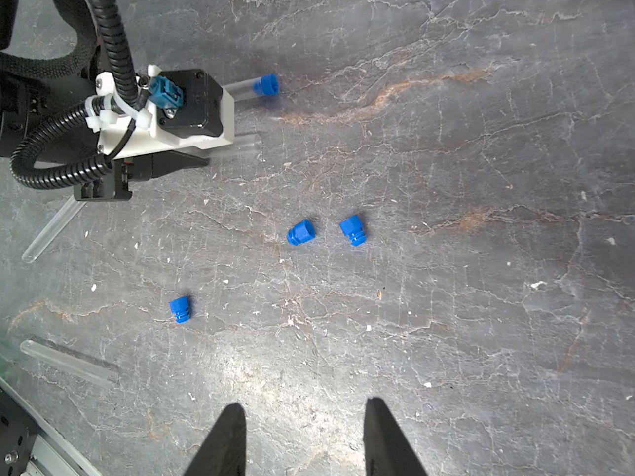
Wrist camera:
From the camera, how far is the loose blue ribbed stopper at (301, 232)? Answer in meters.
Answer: 0.268
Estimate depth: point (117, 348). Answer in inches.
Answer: 13.1
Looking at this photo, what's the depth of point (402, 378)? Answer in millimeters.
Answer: 243
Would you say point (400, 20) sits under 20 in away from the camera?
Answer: Yes
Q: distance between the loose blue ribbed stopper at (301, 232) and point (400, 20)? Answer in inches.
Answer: 7.1
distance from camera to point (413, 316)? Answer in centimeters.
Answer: 24.6
